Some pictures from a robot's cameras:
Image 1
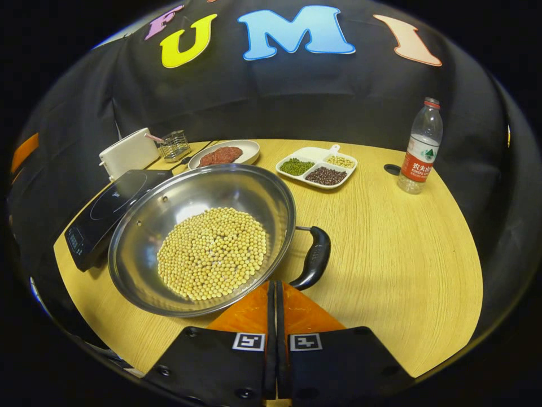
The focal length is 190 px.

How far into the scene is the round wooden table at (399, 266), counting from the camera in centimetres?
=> 19.0 cm
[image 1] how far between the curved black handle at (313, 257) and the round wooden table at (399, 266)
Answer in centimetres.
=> 15.0 cm
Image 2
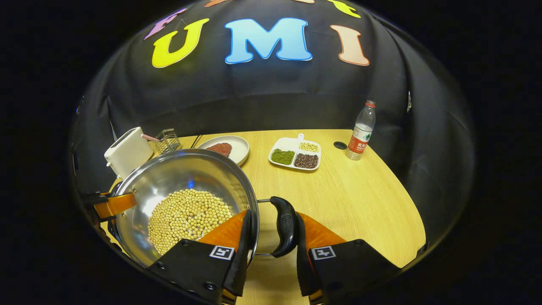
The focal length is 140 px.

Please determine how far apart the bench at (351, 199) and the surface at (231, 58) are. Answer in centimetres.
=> 68.5 cm
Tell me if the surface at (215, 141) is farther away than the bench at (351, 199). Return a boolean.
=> true
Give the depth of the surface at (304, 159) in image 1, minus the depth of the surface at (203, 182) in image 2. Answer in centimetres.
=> 19.7 cm
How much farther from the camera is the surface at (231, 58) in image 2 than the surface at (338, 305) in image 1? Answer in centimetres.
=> 22.6 cm
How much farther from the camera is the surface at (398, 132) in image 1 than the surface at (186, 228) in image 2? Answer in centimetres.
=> 26.9 cm
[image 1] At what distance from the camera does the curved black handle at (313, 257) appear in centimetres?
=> 15.2 cm
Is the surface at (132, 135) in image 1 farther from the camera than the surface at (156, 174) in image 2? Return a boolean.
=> true
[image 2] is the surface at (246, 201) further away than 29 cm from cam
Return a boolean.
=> false
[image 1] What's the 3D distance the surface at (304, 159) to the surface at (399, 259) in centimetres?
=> 32.6 cm
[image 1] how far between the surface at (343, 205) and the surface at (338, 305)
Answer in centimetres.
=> 19.4 cm
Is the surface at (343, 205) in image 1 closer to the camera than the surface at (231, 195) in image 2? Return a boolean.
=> false
